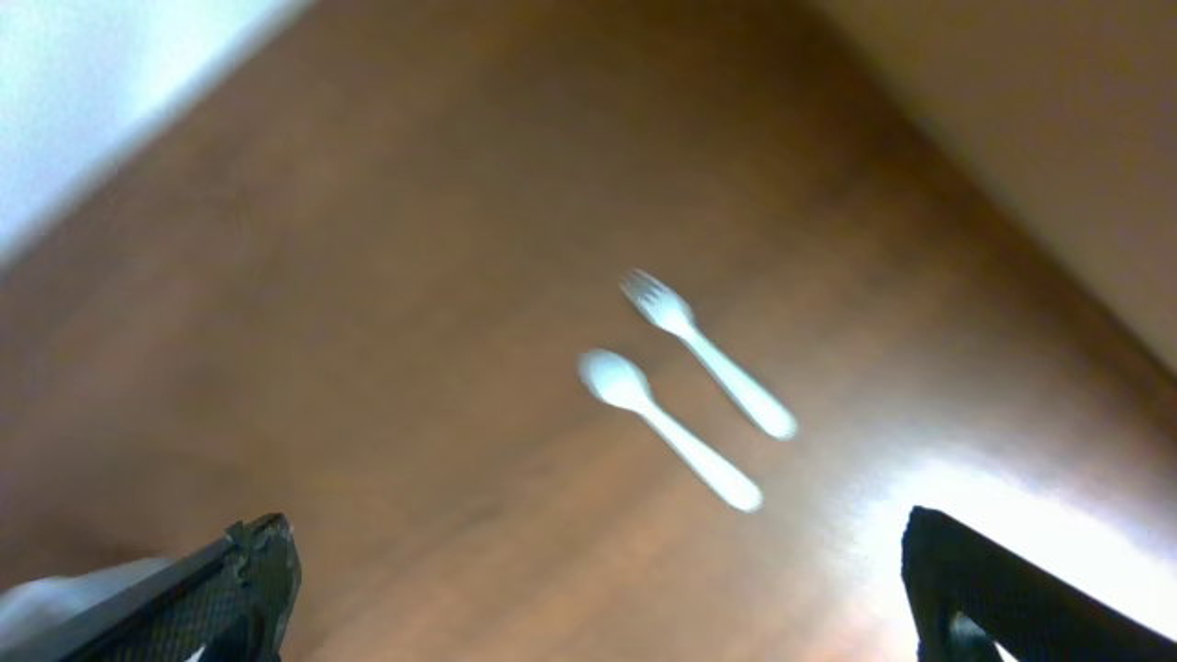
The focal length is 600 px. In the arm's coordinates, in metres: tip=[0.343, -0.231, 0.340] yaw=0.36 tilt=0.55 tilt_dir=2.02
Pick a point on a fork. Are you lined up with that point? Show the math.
Fork: pixel (659, 304)
Going straight down, the gripper lands at: (609, 432)
Offset right in the picture ≈ 0.037 m
Offset up in the picture ≈ 0.094 m
Picture right, in the arm's axes = (cos(yaw), sin(yaw)) = (cos(0.36), sin(0.36)) = (0.936, 0.352)
Picture up, in the arm's axes = (-sin(yaw), cos(yaw)) = (-0.352, 0.936)
Move = offset right × picture right + offset up × picture up = 0.037 × (0.936, 0.352) + 0.094 × (-0.352, 0.936) = (0.002, 0.101) m
Goal = tip + move = (0.343, -0.231) + (0.002, 0.101) = (0.345, -0.130) m
Length of the move = √(0.002² + 0.101²) = 0.101 m
Lined up (within 0.02 m)? 0.101 ≥ 0.02, so no
